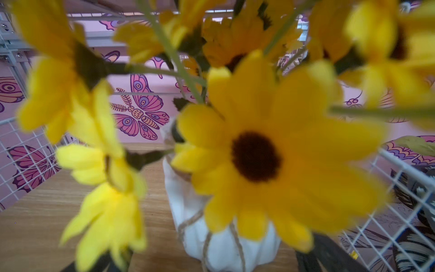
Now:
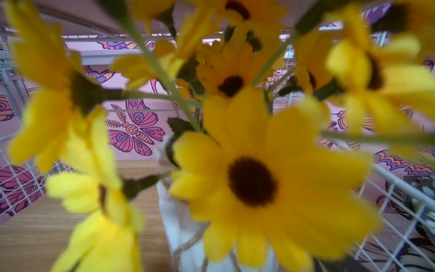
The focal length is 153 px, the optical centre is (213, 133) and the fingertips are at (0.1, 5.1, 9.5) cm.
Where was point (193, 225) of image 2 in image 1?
[196, 202]
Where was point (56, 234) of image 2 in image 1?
[69, 208]
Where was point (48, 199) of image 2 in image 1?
[61, 177]
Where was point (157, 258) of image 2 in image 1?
[163, 233]
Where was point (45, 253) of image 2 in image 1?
[60, 224]
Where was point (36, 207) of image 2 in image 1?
[50, 183]
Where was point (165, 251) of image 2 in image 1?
[170, 227]
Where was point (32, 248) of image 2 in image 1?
[49, 219]
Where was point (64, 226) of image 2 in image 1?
[77, 201]
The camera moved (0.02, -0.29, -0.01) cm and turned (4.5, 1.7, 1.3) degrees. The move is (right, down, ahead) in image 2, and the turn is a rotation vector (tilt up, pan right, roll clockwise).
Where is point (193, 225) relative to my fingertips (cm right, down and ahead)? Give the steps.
Same point in image 1: (196, 202)
Lens distortion: small
Corrected for the turn = (196, 202) rotated by (-4.5, -1.7, -1.3) degrees = (192, 218)
Shift in y = 218 - 225 = -7 px, too small to triangulate
Estimated depth ~ 7.9 cm
Right of the camera ~ -1.1 cm
Down from the camera ~ 4.4 cm
From the fingertips = (right, down, depth) - fingertips = (-1.1, 4.4, 7.9) - (0.1, 5.1, 9.5) = (-1.2, -0.7, -1.6) cm
Between the fingers? maybe
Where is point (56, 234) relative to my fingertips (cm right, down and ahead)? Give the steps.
Same point in image 1: (69, 208)
Lens distortion: small
Corrected for the turn = (69, 208) rotated by (-4.5, -1.7, -1.3) degrees = (55, 230)
Shift in y = 230 - 234 = -4 px, too small to triangulate
Estimated depth ~ 13.2 cm
Right of the camera ~ -13.6 cm
Down from the camera ~ 8.1 cm
From the fingertips = (right, down, depth) - fingertips = (-13.6, 8.1, 13.2) - (0.1, 5.1, 9.5) = (-13.7, 3.0, 3.7) cm
Between the fingers? no
